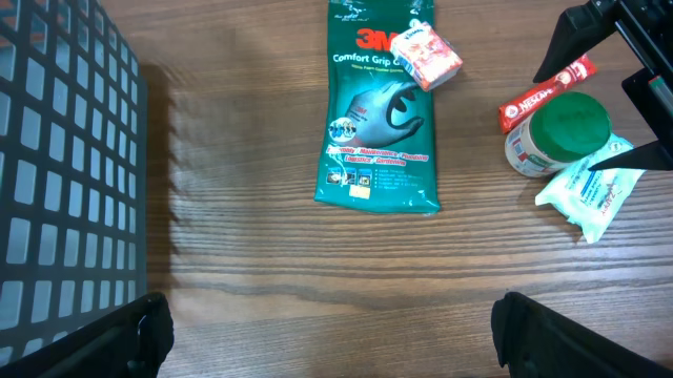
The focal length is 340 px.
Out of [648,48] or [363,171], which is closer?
[648,48]

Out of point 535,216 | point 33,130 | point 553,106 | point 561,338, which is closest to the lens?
point 561,338

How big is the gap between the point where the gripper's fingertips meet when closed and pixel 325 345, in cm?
29.5

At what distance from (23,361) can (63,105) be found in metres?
0.258

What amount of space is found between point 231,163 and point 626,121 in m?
0.486

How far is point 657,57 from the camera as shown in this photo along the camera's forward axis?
0.221m

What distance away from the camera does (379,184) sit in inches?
14.88

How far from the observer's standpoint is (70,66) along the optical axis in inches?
10.36

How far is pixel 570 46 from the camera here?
281 mm

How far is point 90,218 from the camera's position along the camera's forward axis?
0.270 metres

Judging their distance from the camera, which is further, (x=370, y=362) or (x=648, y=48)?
(x=370, y=362)

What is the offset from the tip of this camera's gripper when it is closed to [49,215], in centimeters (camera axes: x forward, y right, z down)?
(12.8, -18.9, -1.6)

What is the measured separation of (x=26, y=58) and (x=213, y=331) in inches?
11.28

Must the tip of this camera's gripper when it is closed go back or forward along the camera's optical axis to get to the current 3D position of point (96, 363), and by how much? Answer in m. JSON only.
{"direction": "back", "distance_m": 0.028}

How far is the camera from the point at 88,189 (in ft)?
0.886

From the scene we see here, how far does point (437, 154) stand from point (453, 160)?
0.064ft

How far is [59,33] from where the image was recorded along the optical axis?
0.254 metres

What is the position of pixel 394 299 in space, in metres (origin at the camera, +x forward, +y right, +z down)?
(0.369, 0.062, 0.119)

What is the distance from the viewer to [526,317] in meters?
0.083

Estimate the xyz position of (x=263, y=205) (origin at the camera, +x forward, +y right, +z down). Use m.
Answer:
(0.396, -0.086, 0.018)

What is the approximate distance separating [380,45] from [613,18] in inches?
9.38

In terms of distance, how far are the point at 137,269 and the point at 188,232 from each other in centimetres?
6.4

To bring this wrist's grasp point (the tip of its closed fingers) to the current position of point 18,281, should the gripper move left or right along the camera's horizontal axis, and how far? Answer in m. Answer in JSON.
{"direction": "left", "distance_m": 0.182}

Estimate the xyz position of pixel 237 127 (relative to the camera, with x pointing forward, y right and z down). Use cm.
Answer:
(42.0, -12.4, -7.7)

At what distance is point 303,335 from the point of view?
14.24 inches

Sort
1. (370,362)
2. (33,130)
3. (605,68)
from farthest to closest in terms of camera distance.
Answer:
(605,68), (370,362), (33,130)

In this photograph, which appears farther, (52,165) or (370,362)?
(370,362)
